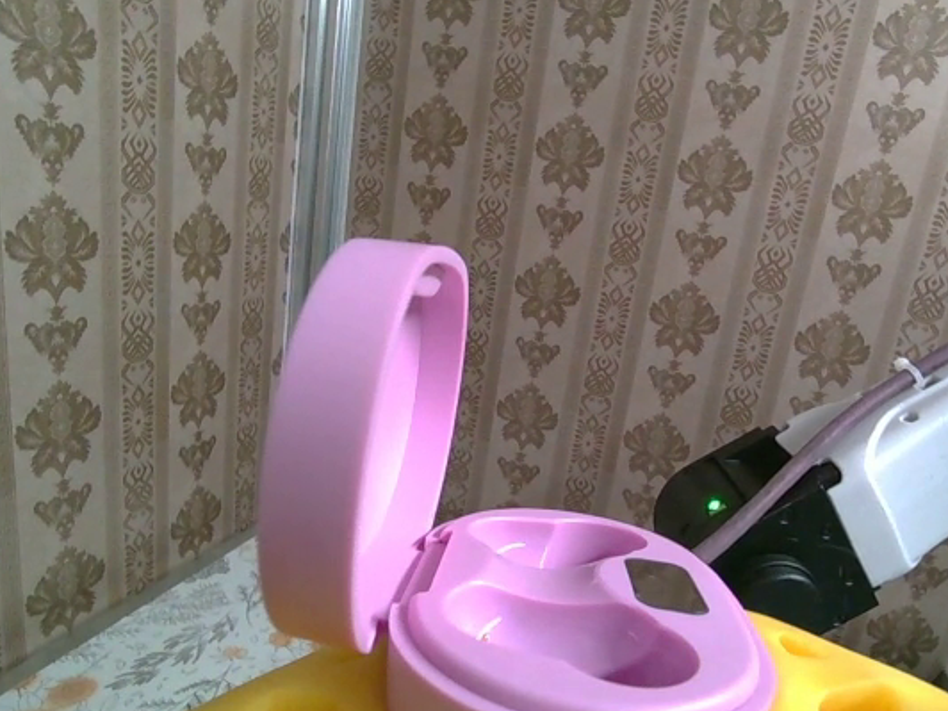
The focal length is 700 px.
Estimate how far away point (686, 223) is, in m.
0.661
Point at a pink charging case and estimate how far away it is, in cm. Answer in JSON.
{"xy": [583, 679], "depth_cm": 5.7}
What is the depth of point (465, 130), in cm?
69.3
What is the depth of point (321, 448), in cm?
5.7
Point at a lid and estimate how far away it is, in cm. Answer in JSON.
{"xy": [362, 416], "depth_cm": 5.5}
